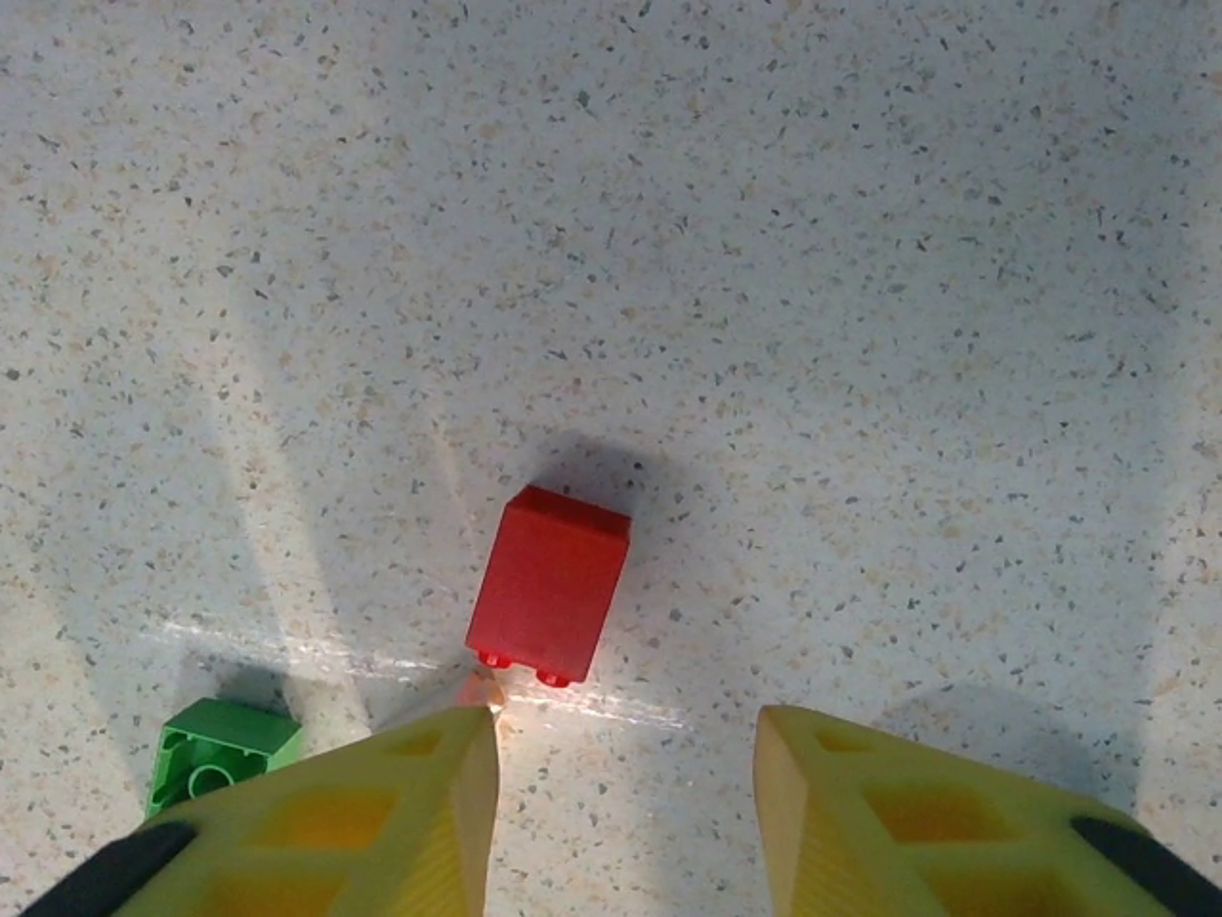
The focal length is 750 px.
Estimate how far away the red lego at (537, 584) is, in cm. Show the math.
Real size ≈ 3.2 cm
Opposite edges: (485, 568), (609, 607)
Size in the image = √((609 − 485)² + (607 − 568)²) = 130 px
Depth = focal length × real size ÷ size in the image = 750 × 3.2 ÷ 130 = 18.5 cm
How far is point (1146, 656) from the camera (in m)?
0.21
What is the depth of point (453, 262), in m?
0.21
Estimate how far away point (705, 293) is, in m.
0.20
